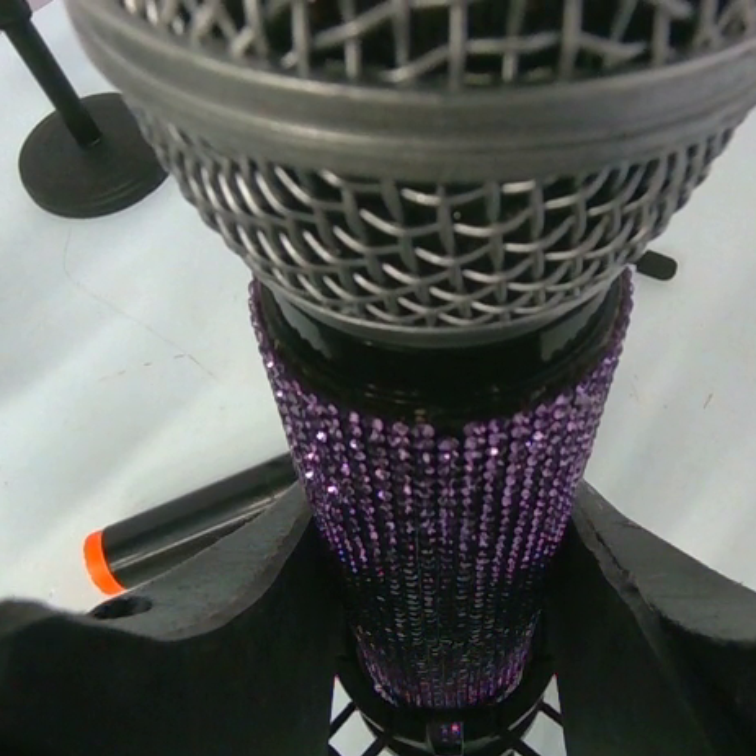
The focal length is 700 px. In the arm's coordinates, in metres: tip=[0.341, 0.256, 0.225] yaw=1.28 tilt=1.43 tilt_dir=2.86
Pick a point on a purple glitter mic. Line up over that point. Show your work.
Purple glitter mic: at (443, 474)
Going straight down, the gripper lands at: (479, 660)
Offset right in the image ≈ 0.005 m, after correcting for the viewing angle (in raw pixels, the point is left of the landing spot)
Offset up in the image ≈ -0.031 m, after correcting for the viewing angle (in raw pixels, the point is above the landing spot)
Image right, in the arm's axes = (cos(yaw), sin(yaw)) = (cos(1.28), sin(1.28)) = (0.287, 0.958)
Image up, in the arm's axes = (-sin(yaw), cos(yaw)) = (-0.958, 0.287)
Move = offset right * image right + offset up * image up = 0.005 * (0.287, 0.958) + (-0.031) * (-0.958, 0.287) = (0.031, -0.004) m
Goal = tip + move = (0.341, 0.256) + (0.031, -0.004) = (0.372, 0.252) m
Length of the move = sqrt(0.031^2 + (-0.004)^2) = 0.031 m
Lined up to begin with (within 0.02 m)? 0.031 >= 0.02, so no
